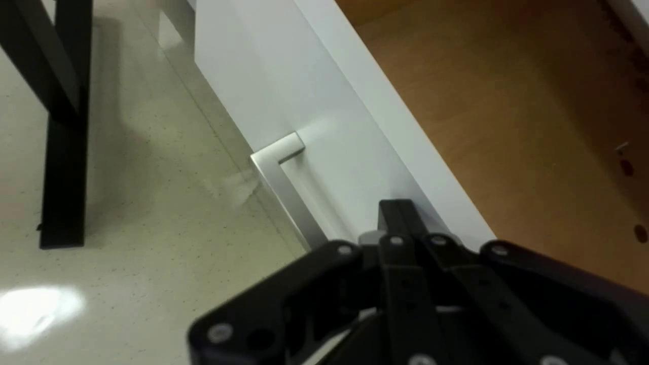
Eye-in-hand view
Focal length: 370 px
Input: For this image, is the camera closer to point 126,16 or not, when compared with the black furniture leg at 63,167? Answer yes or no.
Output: no
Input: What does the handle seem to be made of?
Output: It seems to be made of silvery metal.
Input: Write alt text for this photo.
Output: A black robot gripper hovers over the front edge of an open white drawer with a brown interior, above a pale, shiny floor.
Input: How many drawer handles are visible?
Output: There is one drawer handle visible.
